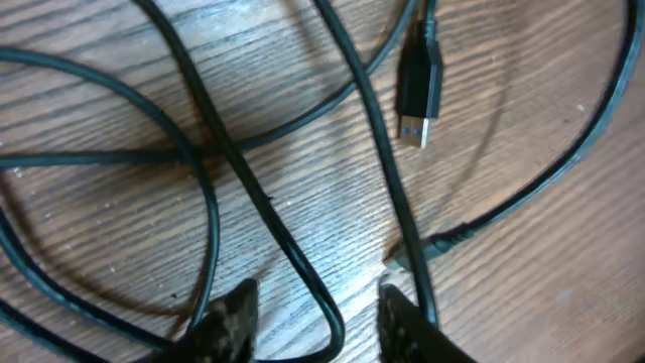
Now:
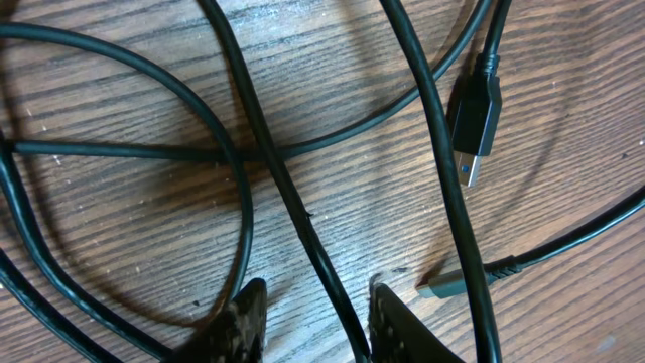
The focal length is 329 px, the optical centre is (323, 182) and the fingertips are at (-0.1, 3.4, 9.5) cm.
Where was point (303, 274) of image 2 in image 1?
[274, 259]
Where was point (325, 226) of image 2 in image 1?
[289, 212]
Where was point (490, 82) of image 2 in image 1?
[430, 47]
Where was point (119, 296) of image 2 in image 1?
[105, 294]
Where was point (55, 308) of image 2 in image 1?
[31, 316]
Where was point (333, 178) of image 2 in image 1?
[292, 166]
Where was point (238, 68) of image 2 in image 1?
[188, 69]
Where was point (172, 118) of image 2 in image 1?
[128, 122]
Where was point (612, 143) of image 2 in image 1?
[552, 109]
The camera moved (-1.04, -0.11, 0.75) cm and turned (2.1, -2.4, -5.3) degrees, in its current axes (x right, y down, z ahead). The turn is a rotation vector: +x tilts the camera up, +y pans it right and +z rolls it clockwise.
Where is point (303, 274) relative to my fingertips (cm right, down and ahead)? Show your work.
Same point in image 1: (274, 259)
Lens distortion: small
With the camera's turn undone = (274, 259) rotated by (-2.1, 2.4, 5.3) degrees = (280, 267)
Disparity in x = 280 − 303 = -23 px
Pixels from centre = 280 − 323 = -43 px
Depth = (focal length × move right − pixels from centre × move ahead) / disparity = (329 × (-1.04) − (-43) × 0.75) / (-23) = (-342.16 − (-32.25)) / (-23) = -309.91 / (-23) = 13.5 cm
Right of the camera = (x − centre x) × depth / focal length = (303 − 323) × 13.5 / 329 = -0.8 cm
Down from the camera = (y − centre y) × depth / focal length = (274 − 182) × 13.5 / 329 = 3.8 cm
From the fingertips = (right, down, depth) − fingertips = (-0.8, 3.8, 13.5) − (-0.1, 3.4, 9.5) = (-0.7, 0.4, 4.0) cm
Is that point where the fingertips would close? no
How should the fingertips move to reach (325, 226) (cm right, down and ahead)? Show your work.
Same point in image 1: (289, 212)
Lens distortion: small
With the camera's turn undone = (289, 212) rotated by (-2.1, 2.4, 5.3) degrees = (300, 221)
Disparity in x = 300 − 325 = -25 px
Pixels from centre = 300 − 323 = -23 px
Depth = (focal length × move right − pixels from centre × move ahead) / disparity = (329 × (-1.04) − (-23) × 0.75) / (-25) = (-342.16 − (-17.25)) / (-25) = -324.91 / (-25) = 13.0 cm
Right of the camera = (x − centre x) × depth / focal length = (325 − 323) × 13.0 / 329 = 0.1 cm
Down from the camera = (y − centre y) × depth / focal length = (226 − 182) × 13.0 / 329 = 1.7 cm
From the fingertips = (right, down, depth) − fingertips = (0.1, 1.7, 13.0) − (-0.1, 3.4, 9.5) = (0.2, -1.7, 3.5) cm
Is that point where the fingertips would close? no
